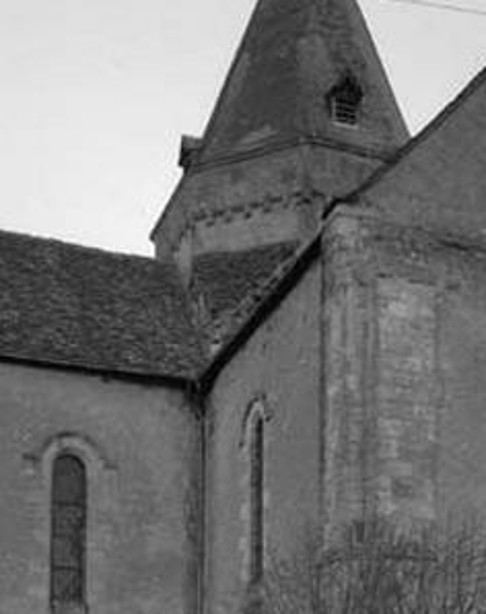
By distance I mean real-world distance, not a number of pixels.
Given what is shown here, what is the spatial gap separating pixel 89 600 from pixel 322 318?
7765 millimetres

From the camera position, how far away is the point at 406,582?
1516cm

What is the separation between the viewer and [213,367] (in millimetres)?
23071

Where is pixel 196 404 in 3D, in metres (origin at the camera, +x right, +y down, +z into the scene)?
(-0.86, 1.81, 23.84)

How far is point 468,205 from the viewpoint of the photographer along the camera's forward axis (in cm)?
1777

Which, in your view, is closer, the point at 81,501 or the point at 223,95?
the point at 81,501

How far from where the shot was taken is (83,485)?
899 inches

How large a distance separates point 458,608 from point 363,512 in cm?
229

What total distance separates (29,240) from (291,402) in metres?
9.71

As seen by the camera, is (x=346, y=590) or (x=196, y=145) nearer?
(x=346, y=590)

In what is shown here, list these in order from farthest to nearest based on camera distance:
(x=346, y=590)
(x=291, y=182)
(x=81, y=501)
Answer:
(x=291, y=182) > (x=81, y=501) > (x=346, y=590)

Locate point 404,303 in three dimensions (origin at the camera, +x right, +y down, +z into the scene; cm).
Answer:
(211, -4, 1691)

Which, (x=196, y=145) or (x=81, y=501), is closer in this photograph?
(x=81, y=501)

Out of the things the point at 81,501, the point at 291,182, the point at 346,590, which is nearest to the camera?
the point at 346,590

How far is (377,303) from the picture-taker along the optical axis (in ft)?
55.1

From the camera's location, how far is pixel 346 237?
1702cm

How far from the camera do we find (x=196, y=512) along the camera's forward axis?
76.4ft

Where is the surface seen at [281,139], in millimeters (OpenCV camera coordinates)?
(813, -3582, 28024)

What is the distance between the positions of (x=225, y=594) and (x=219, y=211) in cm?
965

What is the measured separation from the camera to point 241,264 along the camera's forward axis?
2734 cm

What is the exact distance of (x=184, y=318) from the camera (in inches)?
1018

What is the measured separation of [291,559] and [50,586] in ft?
20.0

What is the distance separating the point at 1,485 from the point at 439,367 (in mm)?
8835
